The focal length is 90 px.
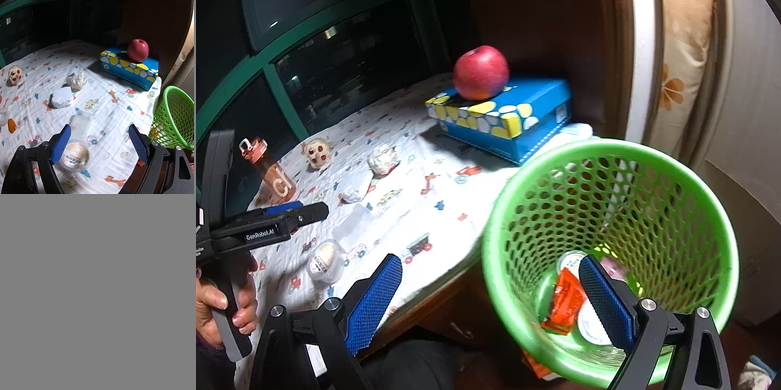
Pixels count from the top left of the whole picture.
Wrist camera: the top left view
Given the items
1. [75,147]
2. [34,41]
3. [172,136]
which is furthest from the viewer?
[34,41]

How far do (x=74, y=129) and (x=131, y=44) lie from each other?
316mm

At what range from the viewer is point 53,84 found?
0.32 m

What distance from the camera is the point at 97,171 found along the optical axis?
15.4cm

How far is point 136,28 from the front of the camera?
1.015 ft

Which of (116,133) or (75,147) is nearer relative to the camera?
(75,147)

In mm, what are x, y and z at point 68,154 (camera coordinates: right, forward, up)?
(-58, 151, -112)

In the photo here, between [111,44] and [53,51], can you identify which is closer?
[53,51]

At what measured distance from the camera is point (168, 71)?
339mm

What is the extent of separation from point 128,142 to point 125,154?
0.103 feet

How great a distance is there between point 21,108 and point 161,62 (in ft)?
1.99

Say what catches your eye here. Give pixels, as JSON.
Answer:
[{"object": "orange scrap", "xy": [11, 125]}]

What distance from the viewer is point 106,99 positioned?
0.942ft

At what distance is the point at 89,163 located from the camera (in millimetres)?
151

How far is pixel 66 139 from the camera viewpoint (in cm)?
9.5

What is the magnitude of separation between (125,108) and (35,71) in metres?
0.44

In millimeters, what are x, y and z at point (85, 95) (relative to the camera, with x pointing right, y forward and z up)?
(-36, 296, 6)

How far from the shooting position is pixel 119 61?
0.994 feet
